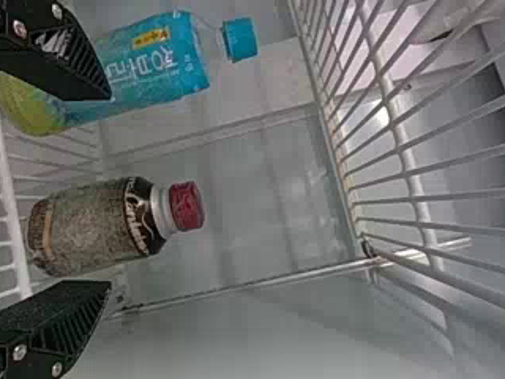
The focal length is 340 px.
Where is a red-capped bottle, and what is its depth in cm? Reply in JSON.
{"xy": [104, 225], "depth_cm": 24.5}
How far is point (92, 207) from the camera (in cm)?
24.9
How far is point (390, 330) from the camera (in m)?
0.179
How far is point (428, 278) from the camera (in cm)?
25.7
